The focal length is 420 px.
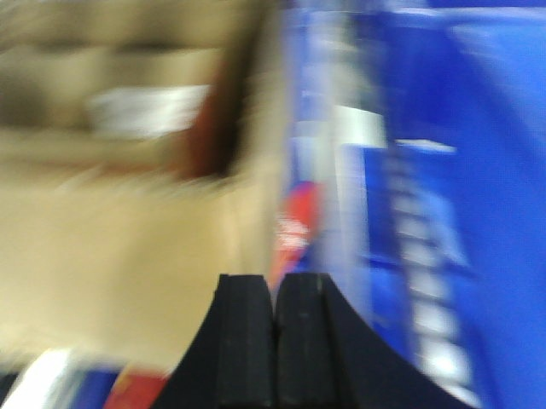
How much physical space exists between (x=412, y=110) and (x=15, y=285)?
1.589ft

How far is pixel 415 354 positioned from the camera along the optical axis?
0.353 m

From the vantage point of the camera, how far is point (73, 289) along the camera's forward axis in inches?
10.70

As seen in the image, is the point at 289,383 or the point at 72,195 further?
the point at 72,195

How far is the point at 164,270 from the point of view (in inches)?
9.92

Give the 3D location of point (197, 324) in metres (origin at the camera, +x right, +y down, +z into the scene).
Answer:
(-0.048, 0.086, 0.276)

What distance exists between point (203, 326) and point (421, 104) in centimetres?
52.8

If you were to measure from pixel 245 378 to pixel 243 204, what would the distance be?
0.156 meters

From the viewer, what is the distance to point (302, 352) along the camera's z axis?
85 mm

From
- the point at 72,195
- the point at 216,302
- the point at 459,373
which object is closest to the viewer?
the point at 216,302

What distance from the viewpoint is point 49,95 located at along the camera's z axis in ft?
1.498

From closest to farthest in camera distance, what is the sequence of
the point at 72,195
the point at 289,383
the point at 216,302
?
the point at 289,383 → the point at 216,302 → the point at 72,195

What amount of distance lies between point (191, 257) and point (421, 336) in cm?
23.0

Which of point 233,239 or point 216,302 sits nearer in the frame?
point 216,302

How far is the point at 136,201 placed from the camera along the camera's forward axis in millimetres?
226

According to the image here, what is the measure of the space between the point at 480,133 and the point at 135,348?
13.28 inches

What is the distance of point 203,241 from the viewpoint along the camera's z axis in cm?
23.6

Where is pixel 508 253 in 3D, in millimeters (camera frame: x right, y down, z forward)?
(168, 45, 308)

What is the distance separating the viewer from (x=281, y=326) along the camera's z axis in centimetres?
9.2

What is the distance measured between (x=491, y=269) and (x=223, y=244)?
22.1cm

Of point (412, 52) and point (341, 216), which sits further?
point (412, 52)

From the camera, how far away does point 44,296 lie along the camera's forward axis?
280 millimetres

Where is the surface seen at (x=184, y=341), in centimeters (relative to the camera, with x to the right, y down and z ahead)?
(-5.8, 10.0, 28.3)
